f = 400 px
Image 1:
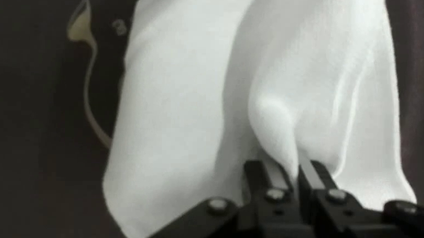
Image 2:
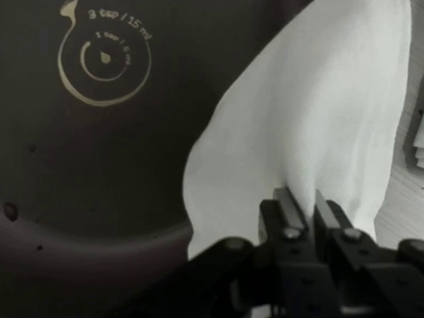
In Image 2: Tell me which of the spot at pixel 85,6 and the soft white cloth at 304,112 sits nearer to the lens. soft white cloth at 304,112
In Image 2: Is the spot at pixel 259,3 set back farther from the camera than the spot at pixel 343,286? yes
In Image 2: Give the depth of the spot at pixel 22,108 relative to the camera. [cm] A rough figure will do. 26
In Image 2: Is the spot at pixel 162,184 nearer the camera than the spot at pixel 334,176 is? no
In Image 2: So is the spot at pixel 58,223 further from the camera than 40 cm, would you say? no
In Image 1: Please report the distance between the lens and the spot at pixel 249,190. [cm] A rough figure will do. 14
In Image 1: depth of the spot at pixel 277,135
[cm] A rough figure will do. 15
